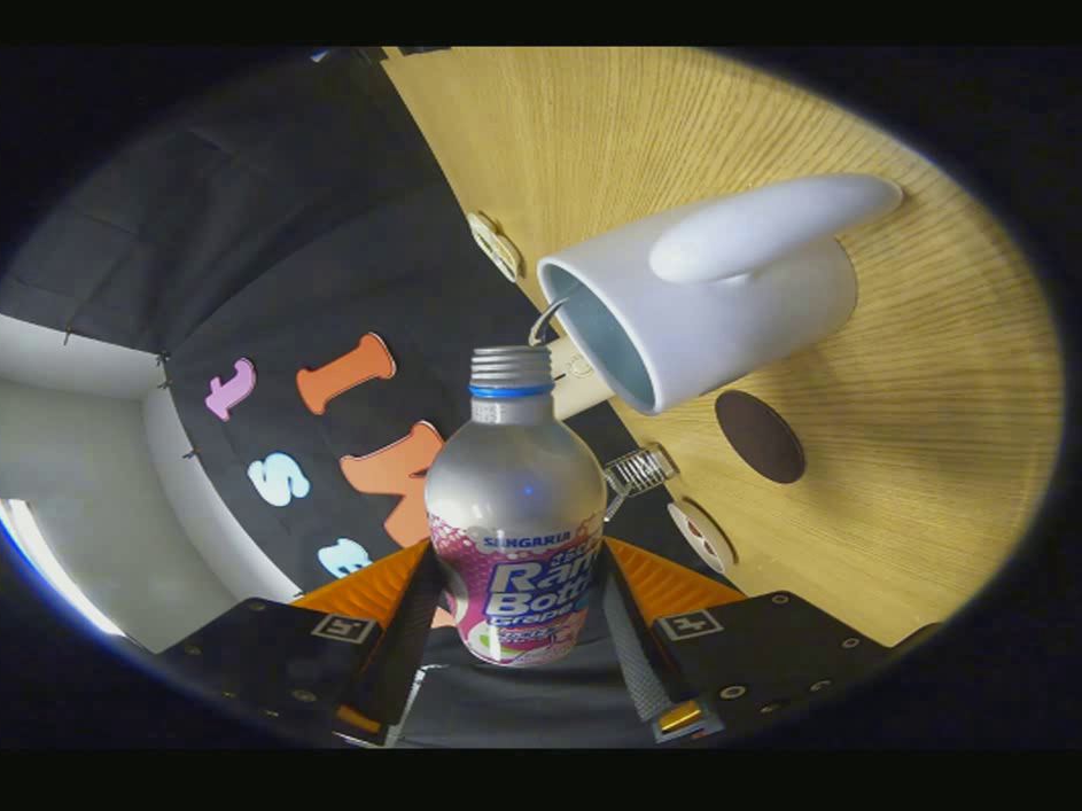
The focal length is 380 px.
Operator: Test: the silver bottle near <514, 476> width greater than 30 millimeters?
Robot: yes
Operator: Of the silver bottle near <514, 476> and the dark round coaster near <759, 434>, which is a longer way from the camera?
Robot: the dark round coaster
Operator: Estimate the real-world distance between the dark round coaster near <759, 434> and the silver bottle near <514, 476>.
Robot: 16.2 centimeters
